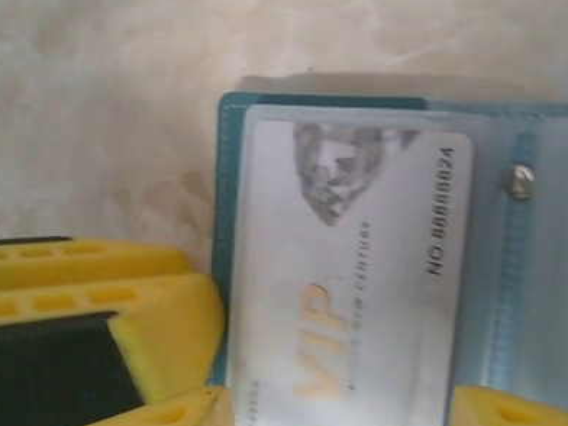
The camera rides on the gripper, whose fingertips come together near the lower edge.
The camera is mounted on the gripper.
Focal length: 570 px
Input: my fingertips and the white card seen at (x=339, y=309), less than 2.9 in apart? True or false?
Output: true
